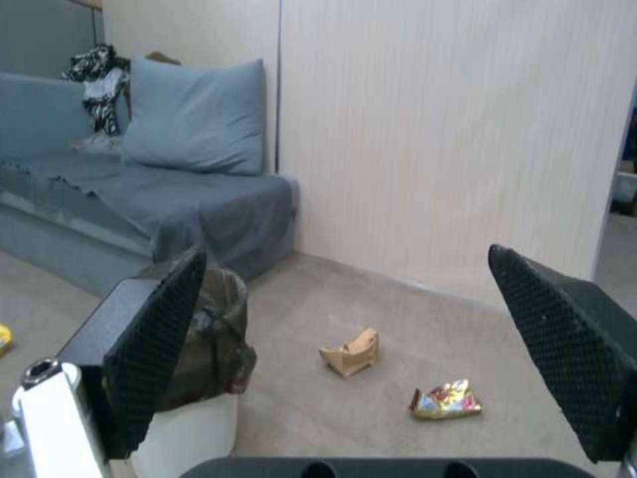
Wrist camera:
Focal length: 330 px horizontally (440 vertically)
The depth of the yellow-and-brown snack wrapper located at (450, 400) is 78.9 centimeters.
